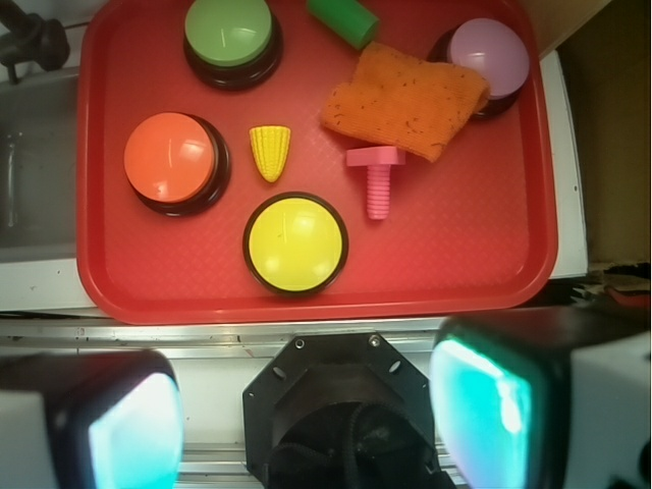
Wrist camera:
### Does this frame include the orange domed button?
Yes.

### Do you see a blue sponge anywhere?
No.

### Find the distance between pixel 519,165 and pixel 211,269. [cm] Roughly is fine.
29 centimetres.

